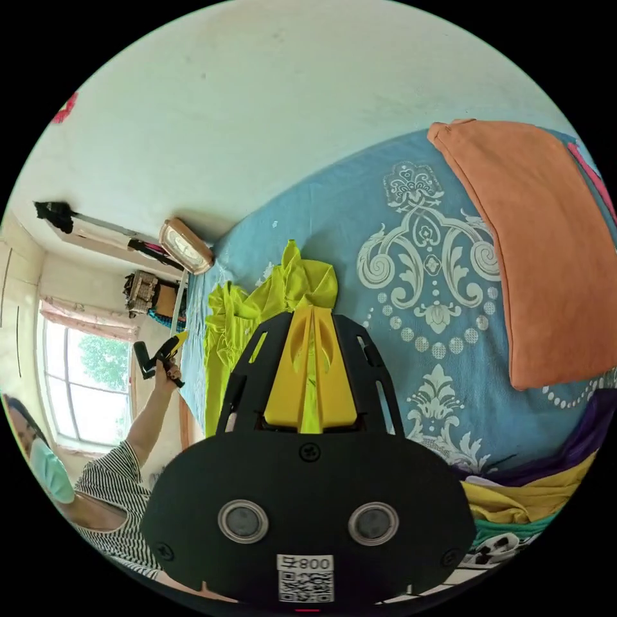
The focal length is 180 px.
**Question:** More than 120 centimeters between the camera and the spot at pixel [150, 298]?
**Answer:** Yes

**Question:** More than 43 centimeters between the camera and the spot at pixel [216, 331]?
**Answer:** Yes

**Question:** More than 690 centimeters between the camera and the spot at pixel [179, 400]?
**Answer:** No

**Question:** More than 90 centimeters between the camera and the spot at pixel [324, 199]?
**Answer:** No

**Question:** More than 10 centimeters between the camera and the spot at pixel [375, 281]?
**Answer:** Yes

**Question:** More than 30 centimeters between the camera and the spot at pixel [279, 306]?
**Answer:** Yes

